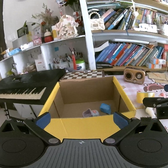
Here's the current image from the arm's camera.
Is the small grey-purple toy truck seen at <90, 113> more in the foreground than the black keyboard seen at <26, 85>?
Yes.
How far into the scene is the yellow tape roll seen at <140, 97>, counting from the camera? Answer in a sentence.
That's 12.8 inches.
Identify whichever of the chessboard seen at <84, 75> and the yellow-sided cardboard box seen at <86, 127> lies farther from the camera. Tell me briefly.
Looks like the chessboard.
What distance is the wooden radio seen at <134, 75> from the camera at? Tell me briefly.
20.1 inches or so.
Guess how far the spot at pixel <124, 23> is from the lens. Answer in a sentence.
I'd say 22.7 inches.
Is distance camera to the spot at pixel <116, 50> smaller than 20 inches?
No.
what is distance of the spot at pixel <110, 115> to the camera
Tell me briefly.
Approximately 7.5 inches.
